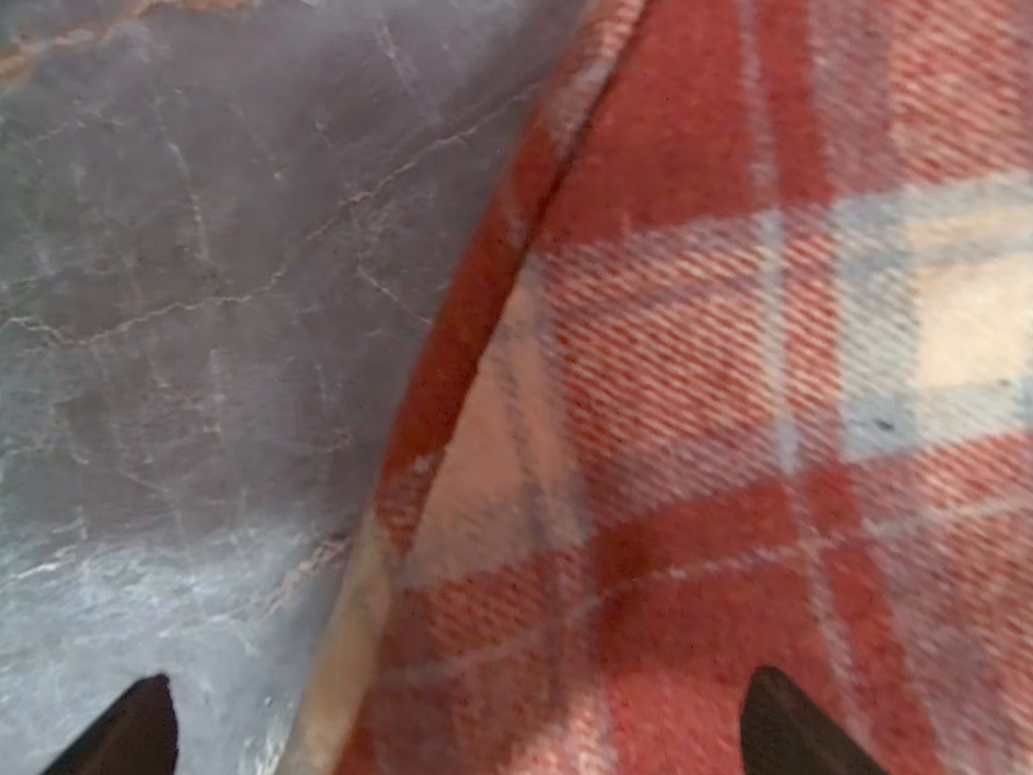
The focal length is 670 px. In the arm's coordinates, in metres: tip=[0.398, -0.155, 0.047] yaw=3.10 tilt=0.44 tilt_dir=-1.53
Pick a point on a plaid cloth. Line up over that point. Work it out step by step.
Plaid cloth: pixel (919, 384)
Going straight down, the gripper lands at: (455, 666)
Gap right in the picture: about 0.077 m
Gap up in the picture: about 0.040 m
Picture right, in the arm's axes = (cos(yaw), sin(yaw)) = (cos(3.10), sin(3.10)) = (-0.999, 0.042)
Picture up, in the arm's axes = (-sin(yaw), cos(yaw)) = (-0.042, -0.999)
Move = gap right * picture right + gap up * picture up = 0.077 * (-0.999, 0.042) + 0.040 * (-0.042, -0.999) = (-0.079, -0.037) m
Target = tip + move = (0.398, -0.155) + (-0.079, -0.037) = (0.319, -0.192) m
Distance to move = sqrt((-0.079)^2 + (-0.037)^2) = 0.087 m
Lined up already (within 0.02 m)? 0.087 >= 0.02, so no
